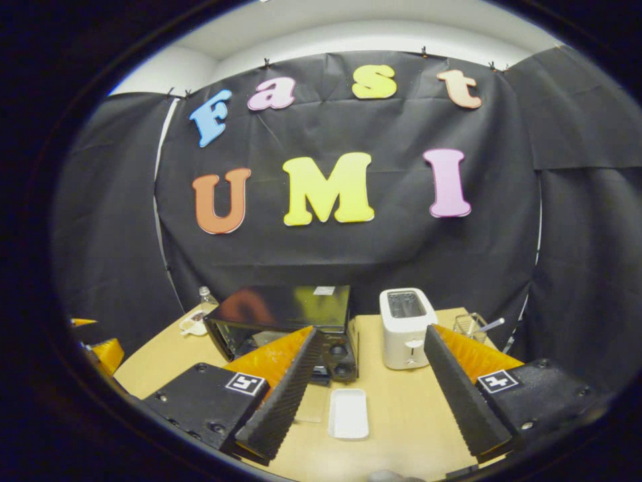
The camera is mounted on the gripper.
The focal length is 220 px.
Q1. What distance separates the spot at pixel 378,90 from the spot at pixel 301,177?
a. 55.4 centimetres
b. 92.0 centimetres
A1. a

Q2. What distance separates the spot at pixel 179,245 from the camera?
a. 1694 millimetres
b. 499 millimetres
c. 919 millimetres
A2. c

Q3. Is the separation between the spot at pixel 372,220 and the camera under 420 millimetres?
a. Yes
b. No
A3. b

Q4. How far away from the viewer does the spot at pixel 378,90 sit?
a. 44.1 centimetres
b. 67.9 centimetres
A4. b

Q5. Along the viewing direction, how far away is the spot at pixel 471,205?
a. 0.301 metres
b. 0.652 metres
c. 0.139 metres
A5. b

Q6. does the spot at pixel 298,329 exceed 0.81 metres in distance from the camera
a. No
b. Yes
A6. a

